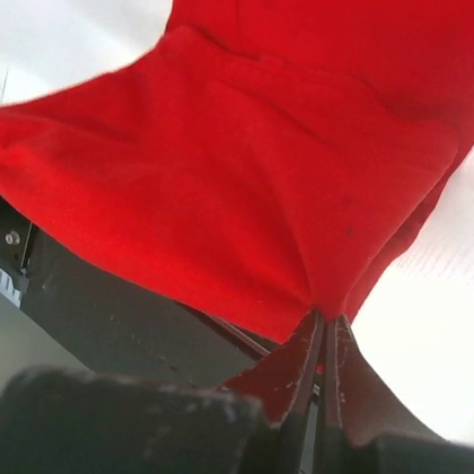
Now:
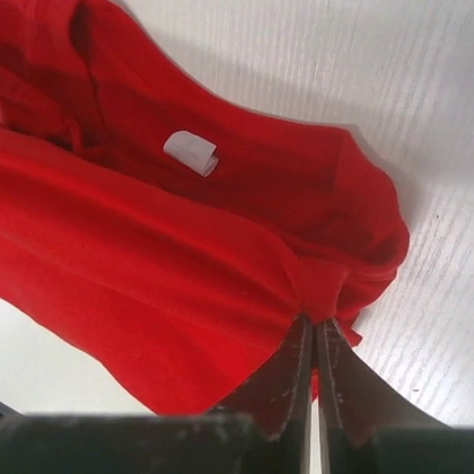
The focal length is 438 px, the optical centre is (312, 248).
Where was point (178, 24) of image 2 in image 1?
out of view
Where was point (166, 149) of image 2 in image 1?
out of view
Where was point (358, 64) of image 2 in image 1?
out of view
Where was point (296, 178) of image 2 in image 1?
out of view
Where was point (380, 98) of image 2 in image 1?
out of view
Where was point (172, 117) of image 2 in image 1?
out of view
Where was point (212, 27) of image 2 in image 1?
out of view
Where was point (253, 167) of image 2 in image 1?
out of view
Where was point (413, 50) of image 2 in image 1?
out of view
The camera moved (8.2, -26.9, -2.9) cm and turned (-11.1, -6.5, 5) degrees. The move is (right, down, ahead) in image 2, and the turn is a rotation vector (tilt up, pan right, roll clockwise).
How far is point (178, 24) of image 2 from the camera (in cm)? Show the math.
Same point in image 1: out of view, so can't triangulate
Estimated depth: about 19.8 cm
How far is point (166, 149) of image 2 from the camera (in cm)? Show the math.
Same point in image 1: out of view, so can't triangulate
Estimated depth: about 21.4 cm
